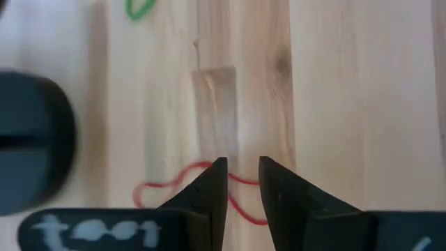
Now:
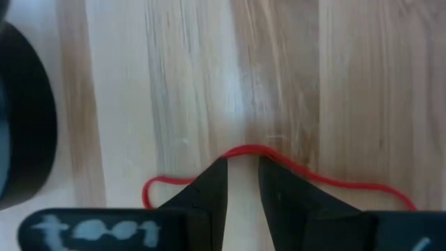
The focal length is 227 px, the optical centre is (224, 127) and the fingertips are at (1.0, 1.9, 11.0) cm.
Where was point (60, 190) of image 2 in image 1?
[70, 194]
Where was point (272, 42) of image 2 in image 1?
[213, 102]
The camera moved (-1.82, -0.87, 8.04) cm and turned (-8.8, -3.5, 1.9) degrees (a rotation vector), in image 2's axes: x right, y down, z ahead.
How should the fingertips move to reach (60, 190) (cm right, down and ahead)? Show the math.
Match in image 1: (70, 194)
Lens distortion: small
Corrected for the turn = (70, 194) rotated by (8.8, 3.5, -1.9) degrees = (96, 160)
Shift in x = 96 - 60 = 36 px
Pixels from centre = 96 - 224 = -128 px
Depth = (focal length * move right - pixels from centre * move ahead) / shift = (227 * (-1.82) - (-128) * 8.04) / 36 = (-413.14 - (-1029.12)) / 36 = 615.98 / 36 = 17.1 cm
Right of the camera ~ -12.6 cm
Down from the camera ~ 4.8 cm
Offset = (right, down, depth) - fingertips = (-12.6, 4.8, 17.1) - (1.0, 1.9, 11.0) = (-13.6, 2.9, 6.1) cm
Is that point where the fingertips would close? no
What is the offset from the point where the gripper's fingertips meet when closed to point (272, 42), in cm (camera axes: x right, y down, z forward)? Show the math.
Match in image 1: (213, 102)
Lens distortion: small
Corrected for the turn = (213, 102) rotated by (8.8, 3.5, -1.9) degrees = (225, 66)
Shift in x = 225 - 272 = -47 px
Pixels from centre = 225 - 224 = 1 px
Depth = (focal length * move right - pixels from centre * move ahead) / shift = (227 * (-1.82) - 1 * 8.04) / (-47) = (-413.14 - 8.04) / (-47) = -421.18 / (-47) = 9.0 cm
Right of the camera = (x - centre x) * depth / focal length = (272 - 224) * 9.0 / 227 = 1.9 cm
Down from the camera = (y - centre y) * depth / focal length = (42 - 127) * 9.0 / 227 = -3.4 cm
Offset = (right, down, depth) - fingertips = (1.9, -3.4, 9.0) - (1.0, 1.9, 11.0) = (0.9, -5.3, -2.0) cm
Is that point where the fingertips would close? no
